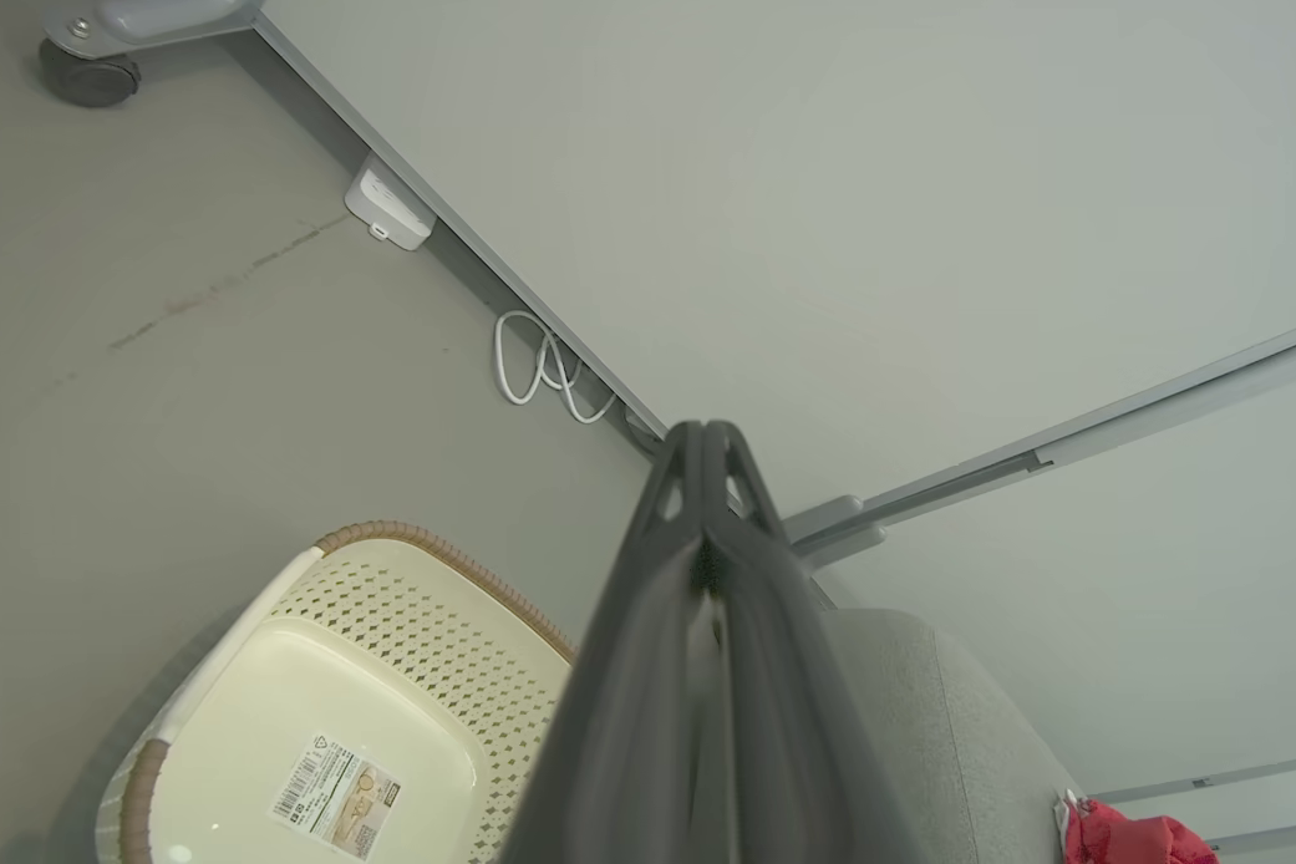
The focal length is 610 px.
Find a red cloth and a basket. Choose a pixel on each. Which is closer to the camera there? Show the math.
Red cloth: at (1093, 834), depth ≈ 54.4 cm
Basket: at (335, 750), depth ≈ 43.4 cm
Comparison: 43.4 < 54.4
Answer: basket
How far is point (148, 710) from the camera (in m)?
0.37
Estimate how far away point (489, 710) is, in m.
0.50
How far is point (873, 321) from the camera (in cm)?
74.2
